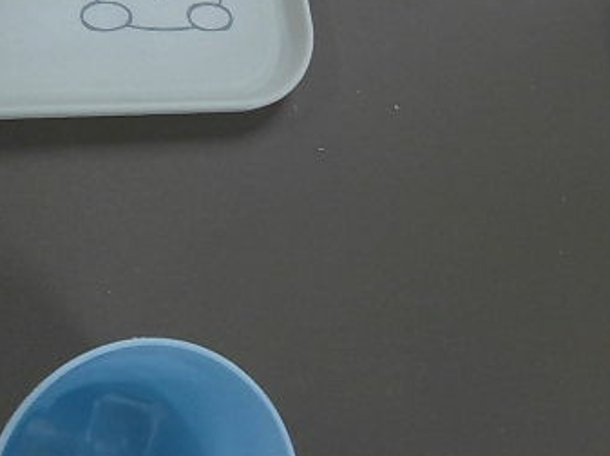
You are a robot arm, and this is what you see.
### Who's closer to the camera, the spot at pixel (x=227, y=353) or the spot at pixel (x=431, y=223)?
the spot at pixel (x=227, y=353)

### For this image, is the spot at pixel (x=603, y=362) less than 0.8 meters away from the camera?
yes

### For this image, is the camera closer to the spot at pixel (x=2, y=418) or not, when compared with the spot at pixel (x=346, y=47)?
yes

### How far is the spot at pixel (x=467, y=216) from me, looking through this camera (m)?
0.356 meters

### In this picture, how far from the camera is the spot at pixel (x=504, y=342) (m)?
0.351 meters

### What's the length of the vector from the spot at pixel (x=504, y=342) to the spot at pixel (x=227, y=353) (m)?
0.119 meters

